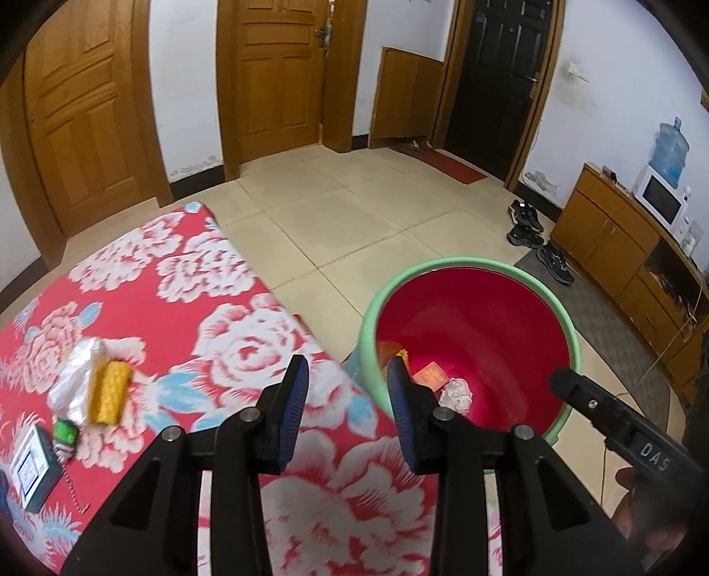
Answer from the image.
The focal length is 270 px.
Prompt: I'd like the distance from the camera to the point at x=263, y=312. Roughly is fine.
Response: 8 in

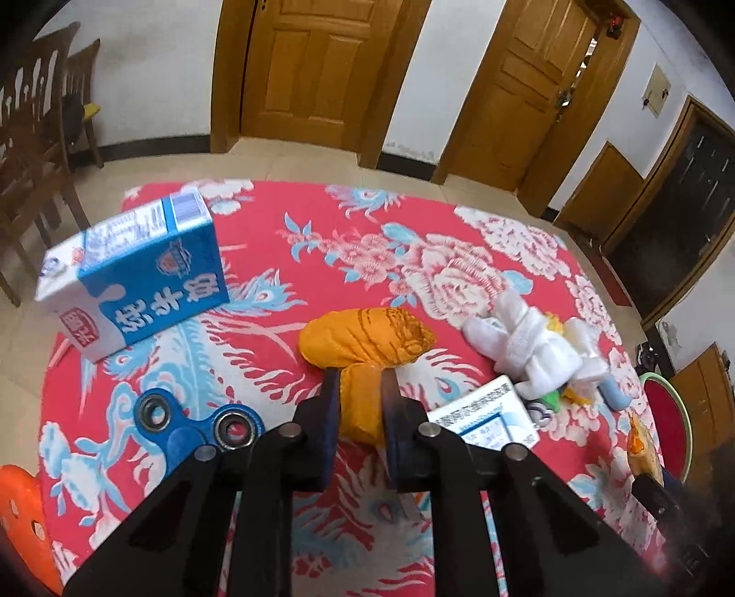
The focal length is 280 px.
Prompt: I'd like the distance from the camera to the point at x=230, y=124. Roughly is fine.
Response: 50 in

